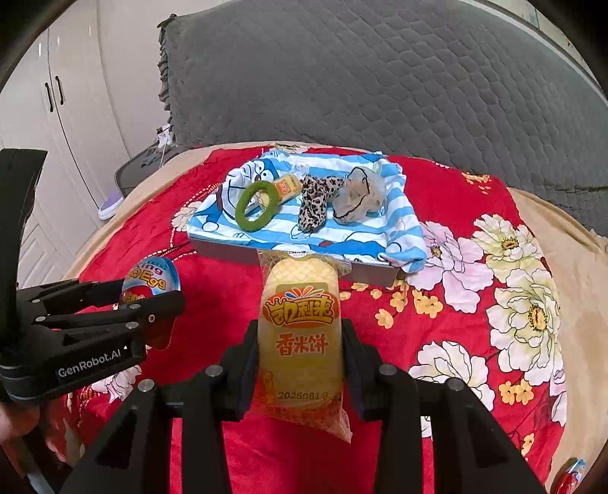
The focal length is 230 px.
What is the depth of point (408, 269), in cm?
23.6
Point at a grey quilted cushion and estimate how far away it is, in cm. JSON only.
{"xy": [395, 93], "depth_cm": 45.7}
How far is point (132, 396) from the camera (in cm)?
5.7
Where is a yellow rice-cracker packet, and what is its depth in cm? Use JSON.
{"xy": [300, 378], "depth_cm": 9.5}
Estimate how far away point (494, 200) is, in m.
0.339
